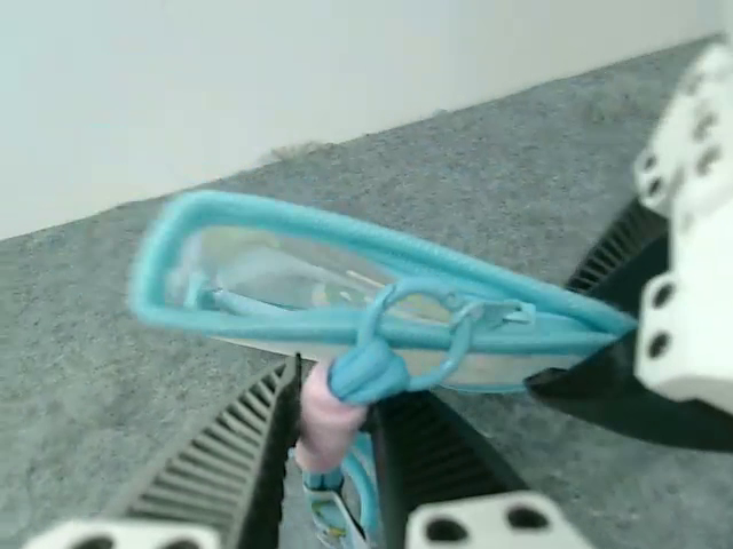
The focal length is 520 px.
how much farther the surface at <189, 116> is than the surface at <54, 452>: 14.9 centimetres
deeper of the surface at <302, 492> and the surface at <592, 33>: The surface at <592, 33>
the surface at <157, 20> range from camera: 38.0 centimetres
